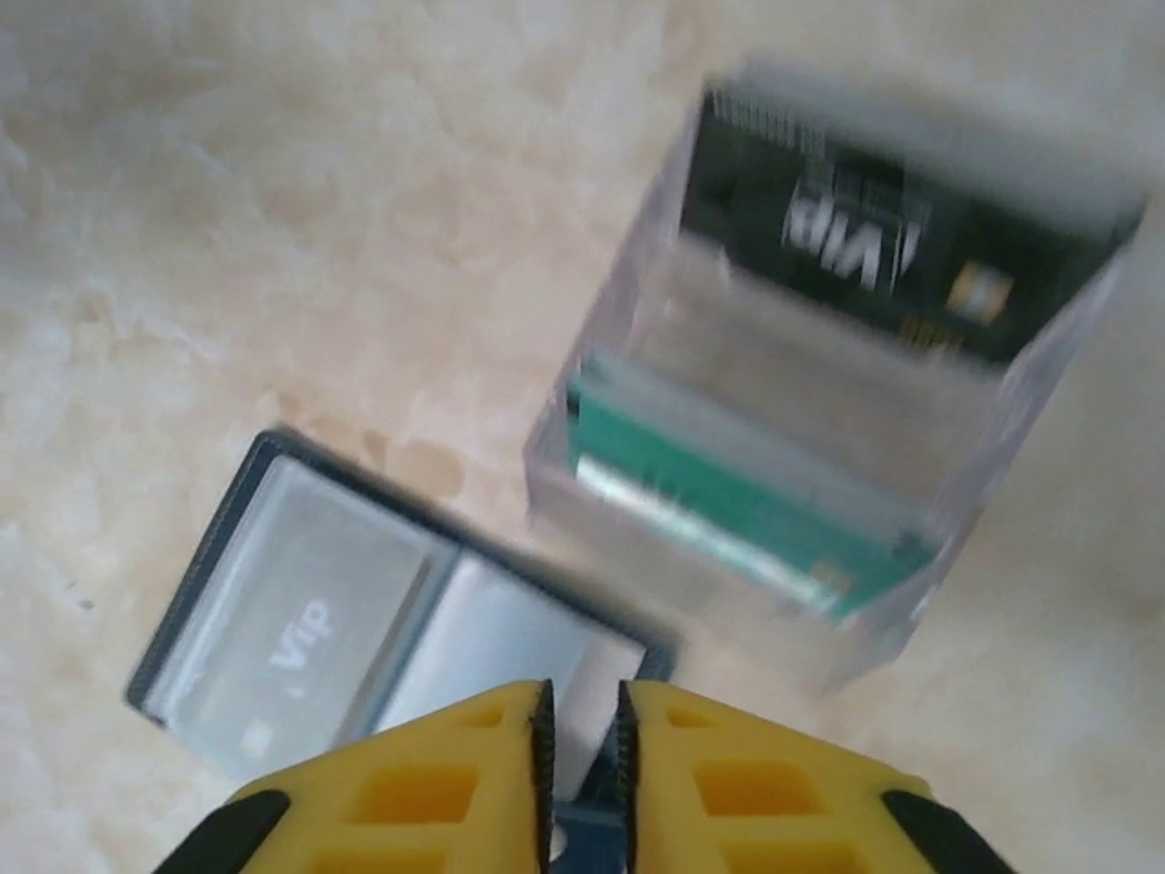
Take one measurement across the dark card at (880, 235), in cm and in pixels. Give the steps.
True span ≈ 9.0 cm
Endpoints: (691, 172), (1069, 298)
Span in the image = √((1069 - 691)² + (298 - 172)²) = 398 px
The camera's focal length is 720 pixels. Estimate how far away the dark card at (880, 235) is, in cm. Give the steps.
Depth = focal length × true span / span in the image = 720 × 9.0 / 398 = 16.3 cm
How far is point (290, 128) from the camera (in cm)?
26.9
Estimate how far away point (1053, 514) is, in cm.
20.4
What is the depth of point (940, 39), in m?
0.231
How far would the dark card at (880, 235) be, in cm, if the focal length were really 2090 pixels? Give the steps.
Depth = focal length × true span / span in the image = 2090 × 9.0 / 398 = 47.3 cm
